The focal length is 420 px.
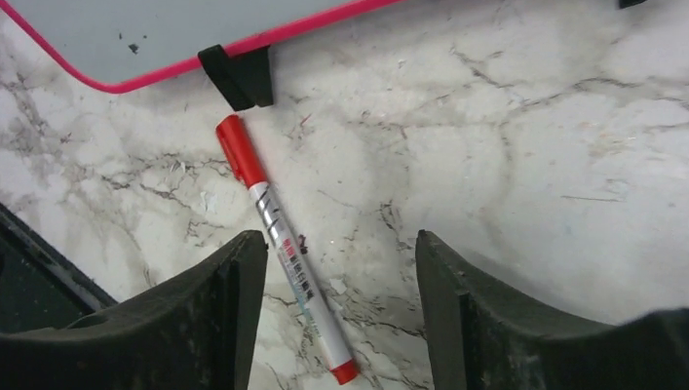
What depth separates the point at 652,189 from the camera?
0.136m

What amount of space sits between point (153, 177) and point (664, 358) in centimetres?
26.6

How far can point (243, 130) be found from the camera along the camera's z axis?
0.712 ft

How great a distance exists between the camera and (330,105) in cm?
19.8

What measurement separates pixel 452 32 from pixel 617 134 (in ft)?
0.242

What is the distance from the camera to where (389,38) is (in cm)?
18.5

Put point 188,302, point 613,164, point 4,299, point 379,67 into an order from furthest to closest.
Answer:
point 4,299, point 379,67, point 613,164, point 188,302

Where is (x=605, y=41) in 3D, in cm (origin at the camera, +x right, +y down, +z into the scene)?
(9.2, -5.4, 14.4)

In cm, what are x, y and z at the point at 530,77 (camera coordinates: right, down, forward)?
(7.0, -4.4, 15.6)

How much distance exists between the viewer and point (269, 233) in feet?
0.665

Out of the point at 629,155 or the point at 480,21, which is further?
the point at 480,21

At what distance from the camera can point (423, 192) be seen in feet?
0.572

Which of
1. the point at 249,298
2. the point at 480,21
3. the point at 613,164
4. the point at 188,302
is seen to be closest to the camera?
the point at 188,302

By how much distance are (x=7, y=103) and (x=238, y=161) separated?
272 mm

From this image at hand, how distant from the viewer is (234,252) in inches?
4.68

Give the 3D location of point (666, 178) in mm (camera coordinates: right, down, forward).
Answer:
(105, -5, 134)

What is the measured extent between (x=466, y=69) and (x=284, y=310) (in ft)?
0.452

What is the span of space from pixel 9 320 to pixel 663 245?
1.380 feet

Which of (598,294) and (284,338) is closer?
(598,294)

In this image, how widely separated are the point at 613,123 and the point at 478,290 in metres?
0.093

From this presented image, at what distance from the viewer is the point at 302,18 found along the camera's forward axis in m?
0.171

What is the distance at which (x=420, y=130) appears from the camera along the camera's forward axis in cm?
17.6

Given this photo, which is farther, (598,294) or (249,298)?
(598,294)
